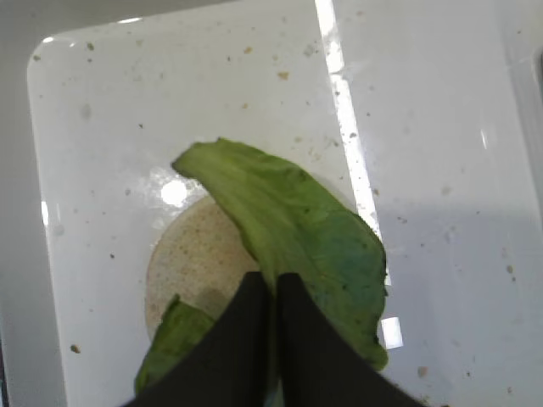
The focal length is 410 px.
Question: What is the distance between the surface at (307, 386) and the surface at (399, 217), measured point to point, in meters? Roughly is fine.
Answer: 0.12 m

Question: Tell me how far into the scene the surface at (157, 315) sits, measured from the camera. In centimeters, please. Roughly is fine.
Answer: 17 cm

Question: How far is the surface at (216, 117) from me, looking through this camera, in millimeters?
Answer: 183 mm

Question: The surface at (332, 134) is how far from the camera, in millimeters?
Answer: 180 mm

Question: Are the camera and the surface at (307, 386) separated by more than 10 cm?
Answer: No

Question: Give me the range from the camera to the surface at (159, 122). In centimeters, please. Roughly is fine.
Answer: 18 cm

